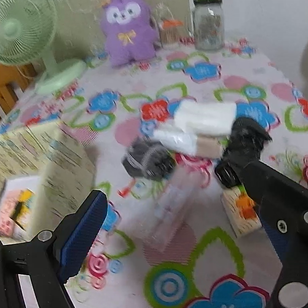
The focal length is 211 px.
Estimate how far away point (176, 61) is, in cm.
49.2
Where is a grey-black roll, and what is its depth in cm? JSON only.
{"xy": [147, 160], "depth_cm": 24.4}
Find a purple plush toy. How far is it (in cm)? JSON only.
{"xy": [128, 29], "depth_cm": 46.3}
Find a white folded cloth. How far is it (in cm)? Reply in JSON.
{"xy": [207, 115], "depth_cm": 29.9}
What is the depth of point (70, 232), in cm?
7.3
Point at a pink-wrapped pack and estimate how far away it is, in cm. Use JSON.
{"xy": [169, 211], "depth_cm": 20.9}
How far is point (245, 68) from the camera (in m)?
0.44
